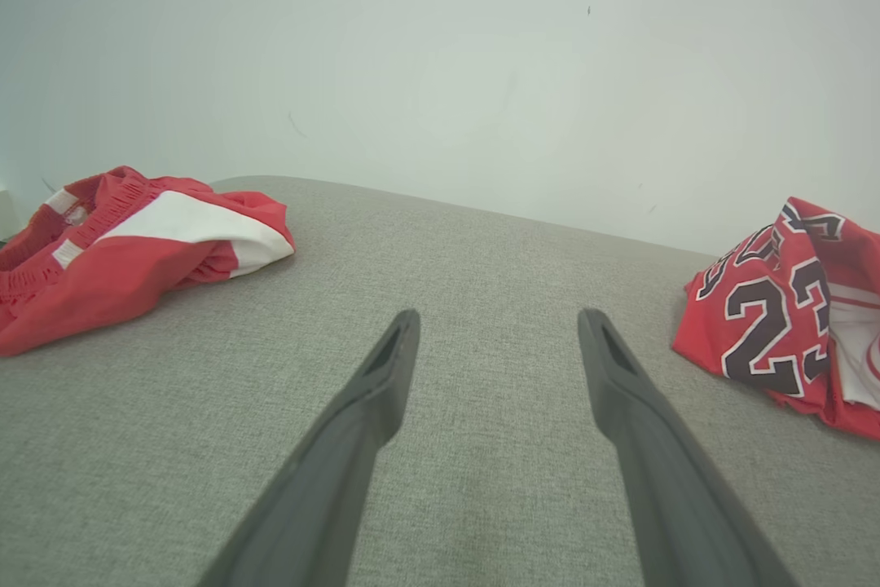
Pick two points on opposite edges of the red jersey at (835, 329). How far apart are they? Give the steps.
True span ~ 12.1 cm
Edge pixels: (798, 412), (879, 234)
Apparent span = sqrt((879 - 798)**2 + (412 - 234)**2) = 196 px
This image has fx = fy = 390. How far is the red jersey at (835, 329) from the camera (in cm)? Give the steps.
Distance from the camera = focal length * true span / apparent span = 390 * 12.1 / 196 = 24.1 cm
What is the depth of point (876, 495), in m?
0.218
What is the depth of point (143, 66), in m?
0.560
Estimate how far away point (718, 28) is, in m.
0.511
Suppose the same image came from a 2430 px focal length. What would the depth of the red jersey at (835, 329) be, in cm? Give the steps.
Distance from the camera = focal length * true span / apparent span = 2430 * 12.1 / 196 = 150.0 cm
